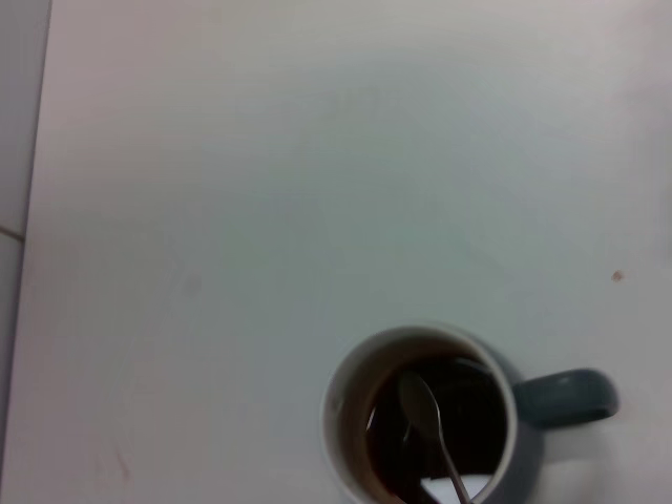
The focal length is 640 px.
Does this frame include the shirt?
No

Distance of the point at <528, 161> from the lens? Tell me briefly.
0.367 meters or so.

Give a pixel on the cup, and its distance along the optical axis in meters. If something is missing from the image, reply 'null'.
<347, 394>, 0.292 meters

Work out which of the point at <606, 61> and the point at <175, 243> is closer to the camera. Tell me briefly.
Should be the point at <606, 61>.

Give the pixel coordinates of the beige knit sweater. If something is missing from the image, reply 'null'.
null

